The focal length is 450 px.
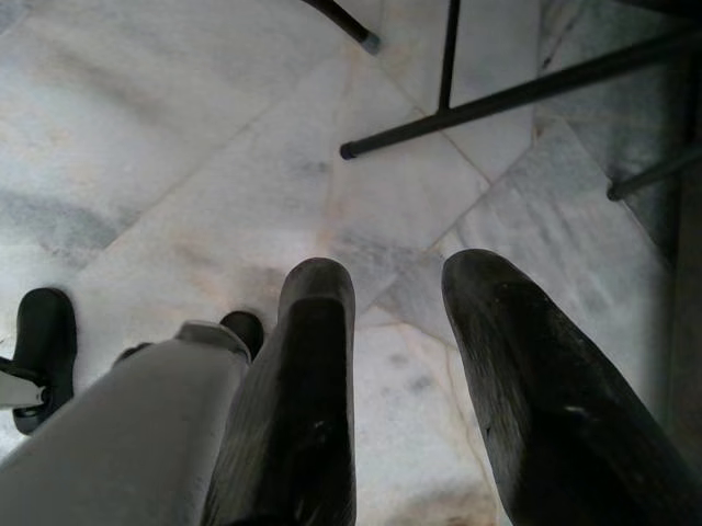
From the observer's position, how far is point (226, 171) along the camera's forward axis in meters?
0.63

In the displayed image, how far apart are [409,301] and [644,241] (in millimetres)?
374

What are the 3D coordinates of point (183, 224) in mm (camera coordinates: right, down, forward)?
(-227, -46, 605)

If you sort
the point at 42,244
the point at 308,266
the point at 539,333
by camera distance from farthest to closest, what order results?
the point at 42,244
the point at 308,266
the point at 539,333

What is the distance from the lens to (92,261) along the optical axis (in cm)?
60.5

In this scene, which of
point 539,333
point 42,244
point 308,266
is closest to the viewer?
point 539,333

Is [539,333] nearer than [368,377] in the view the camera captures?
Yes

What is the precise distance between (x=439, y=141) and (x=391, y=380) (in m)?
0.35

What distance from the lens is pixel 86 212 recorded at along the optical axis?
0.61 m

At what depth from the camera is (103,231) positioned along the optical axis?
61.2 centimetres

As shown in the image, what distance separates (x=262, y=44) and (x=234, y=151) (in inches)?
6.40

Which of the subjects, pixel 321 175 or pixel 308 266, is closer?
pixel 308 266

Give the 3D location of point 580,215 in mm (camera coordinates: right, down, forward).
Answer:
(348, -64, 669)

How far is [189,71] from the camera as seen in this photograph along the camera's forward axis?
63.4 centimetres

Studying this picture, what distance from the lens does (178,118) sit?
0.62 meters

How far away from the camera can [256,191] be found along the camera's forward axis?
0.62m

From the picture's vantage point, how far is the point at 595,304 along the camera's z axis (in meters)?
0.66

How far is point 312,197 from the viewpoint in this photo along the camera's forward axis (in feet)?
2.07

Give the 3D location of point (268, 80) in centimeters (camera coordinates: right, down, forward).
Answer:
(-11.6, -25.2, 62.9)

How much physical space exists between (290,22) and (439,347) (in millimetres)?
517

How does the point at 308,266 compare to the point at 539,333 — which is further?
the point at 308,266

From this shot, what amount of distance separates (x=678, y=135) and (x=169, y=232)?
78.0cm

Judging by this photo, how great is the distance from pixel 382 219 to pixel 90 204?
40.4 cm
